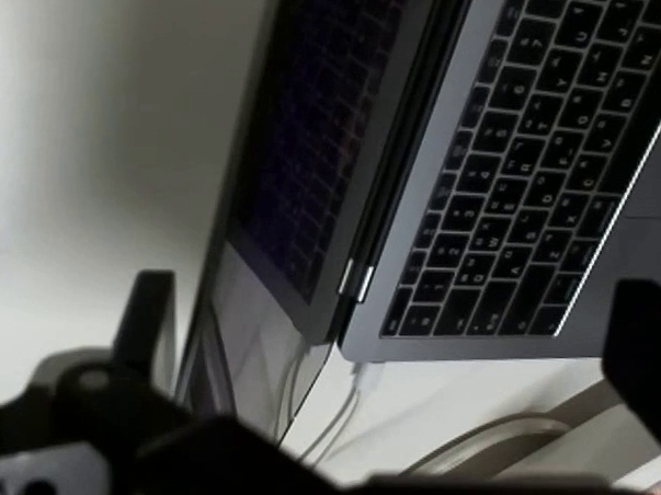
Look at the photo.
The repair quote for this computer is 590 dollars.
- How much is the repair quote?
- The repair quote is 590 dollars.
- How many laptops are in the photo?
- There is one laptop.
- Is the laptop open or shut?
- The laptop is open.
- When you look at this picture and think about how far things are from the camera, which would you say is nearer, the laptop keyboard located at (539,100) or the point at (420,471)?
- The laptop keyboard located at (539,100).
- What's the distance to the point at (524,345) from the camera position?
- 43.0 cm.
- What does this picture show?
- A grey laptop with black keys sits on a pale surface with a cable plugged into its side, seen sideways with dark gripper parts at the edges of the view.
